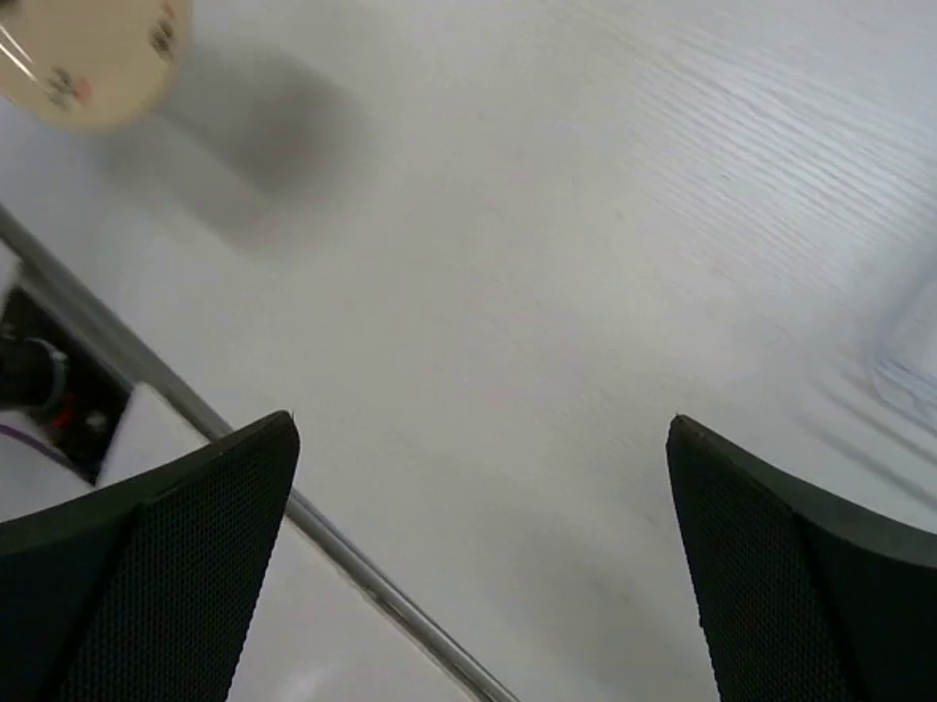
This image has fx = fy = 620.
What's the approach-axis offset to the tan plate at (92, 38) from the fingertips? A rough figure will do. Looks like 0.25 m.
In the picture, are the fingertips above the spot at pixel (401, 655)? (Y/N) Y.
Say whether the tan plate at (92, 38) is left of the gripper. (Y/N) Y
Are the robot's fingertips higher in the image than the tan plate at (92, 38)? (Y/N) N.
